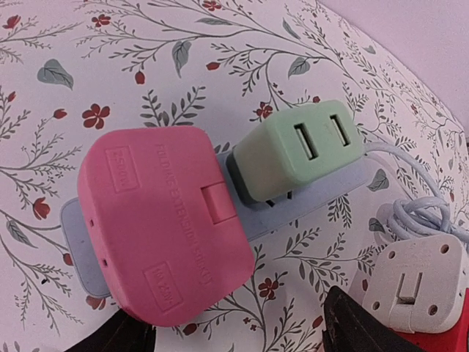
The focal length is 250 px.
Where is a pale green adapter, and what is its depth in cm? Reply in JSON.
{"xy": [293, 150], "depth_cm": 7.6}
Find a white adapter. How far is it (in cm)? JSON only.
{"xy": [418, 282], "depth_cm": 10.6}
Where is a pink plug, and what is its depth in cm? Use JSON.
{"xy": [161, 227], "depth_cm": 7.6}
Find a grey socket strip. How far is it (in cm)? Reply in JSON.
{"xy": [308, 206], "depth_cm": 13.5}
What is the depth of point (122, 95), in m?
0.13
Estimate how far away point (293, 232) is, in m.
0.15
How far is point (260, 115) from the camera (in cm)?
16.3
